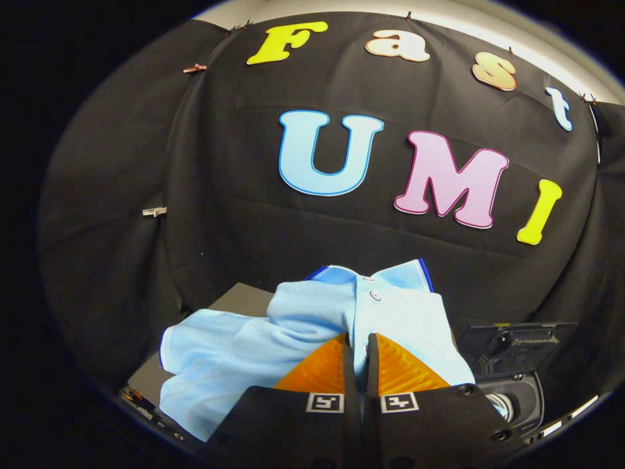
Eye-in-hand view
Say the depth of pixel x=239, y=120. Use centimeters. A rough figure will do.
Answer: It's roughly 67 centimeters from the lens.
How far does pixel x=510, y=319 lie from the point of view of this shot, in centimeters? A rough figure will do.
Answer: Pixel x=510, y=319 sits about 65 centimeters away.
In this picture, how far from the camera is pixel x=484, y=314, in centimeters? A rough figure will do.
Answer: The depth is 68 centimeters.
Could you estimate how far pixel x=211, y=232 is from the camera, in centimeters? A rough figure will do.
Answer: The depth is 87 centimeters.
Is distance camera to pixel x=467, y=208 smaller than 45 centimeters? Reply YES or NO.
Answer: NO
